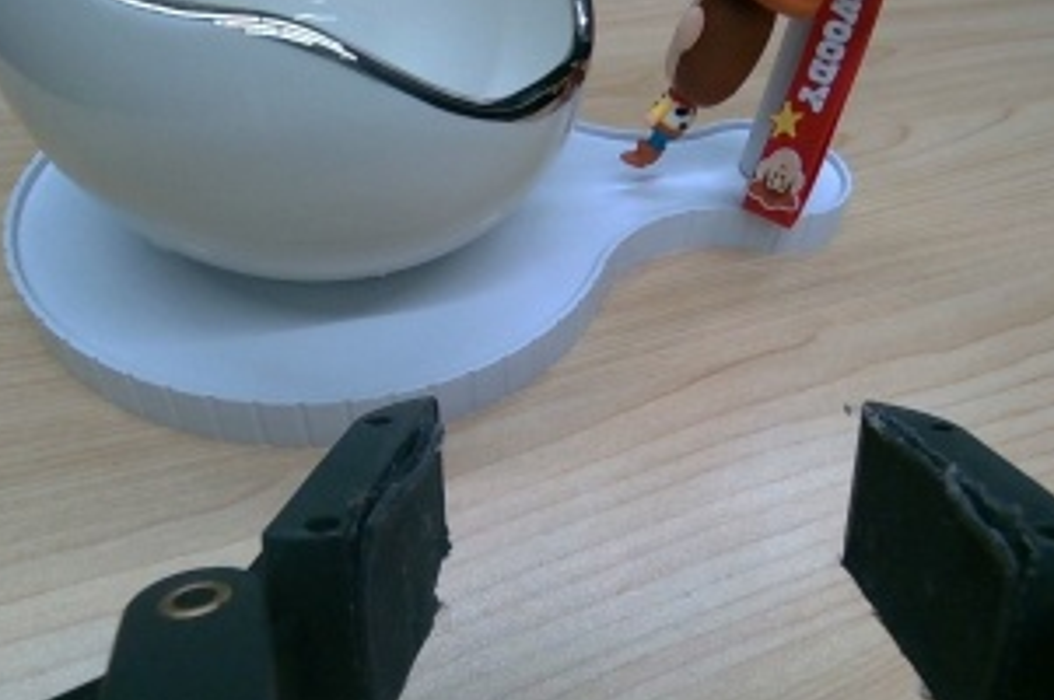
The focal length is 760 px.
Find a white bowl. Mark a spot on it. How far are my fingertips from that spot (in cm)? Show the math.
Where the fingertips would meet: at (639, 464), depth ≈ 11.4 cm
White bowl: at (313, 134), depth ≈ 14.0 cm
Ahead = object depth - fingertip depth = 14.0 - 11.4 = 2.6 cm
Right of the fingertips ≈ -5.8 cm
Down from the fingertips ≈ -5.9 cm
Distance = sqrt(ahead^2 + right^2 + down^2) = sqrt(2.6^2 + (-5.8)^2 + (-5.9)^2) = 8.7 cm
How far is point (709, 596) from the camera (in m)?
0.17
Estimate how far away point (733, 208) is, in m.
0.24
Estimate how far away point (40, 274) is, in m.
0.19
